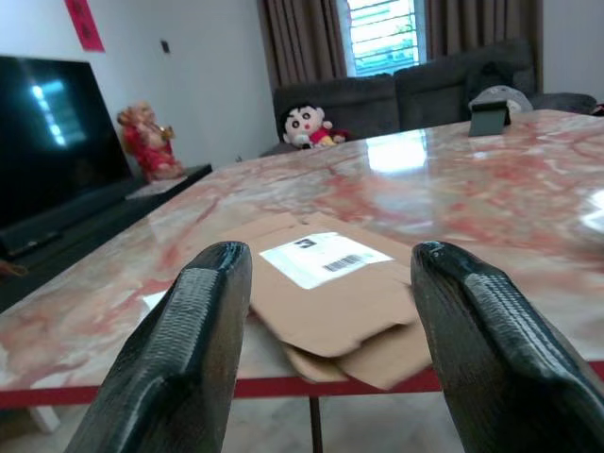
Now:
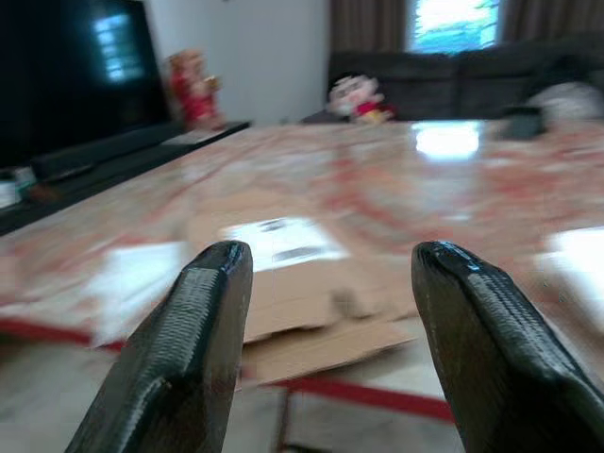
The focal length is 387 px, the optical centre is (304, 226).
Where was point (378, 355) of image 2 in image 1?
hidden
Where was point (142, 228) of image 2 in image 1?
[163, 273]
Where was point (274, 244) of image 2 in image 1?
[318, 258]
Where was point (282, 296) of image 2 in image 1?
[357, 302]
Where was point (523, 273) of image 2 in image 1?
[565, 239]
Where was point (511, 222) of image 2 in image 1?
[526, 200]
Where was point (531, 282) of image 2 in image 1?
[575, 245]
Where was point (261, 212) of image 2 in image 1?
[286, 234]
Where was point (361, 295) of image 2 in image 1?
hidden
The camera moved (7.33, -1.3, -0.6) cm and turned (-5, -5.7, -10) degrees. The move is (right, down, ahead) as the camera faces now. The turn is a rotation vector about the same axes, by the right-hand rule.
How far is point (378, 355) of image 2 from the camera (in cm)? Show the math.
In image 1: hidden, so can't triangulate
Depth by eye ≈ 24.2 cm
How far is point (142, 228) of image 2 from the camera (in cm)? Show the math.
In image 1: (163, 273)
Lens distortion: small
Without the rotation = (163, 273) rotated by (5, 5.7, 10) degrees = (203, 217)
Parallax in x = 203 - 142 = 61 px
Pixels from centre = 203 - 304 = -101 px
Depth = (focal length · move right - pixels from centre · move ahead) / parallax = (387 · 7.33 - (-101) · (-0.6)) / 61 = (2836.71 - 60.6) / 61 = 2776.11 / 61 = 45.5 cm
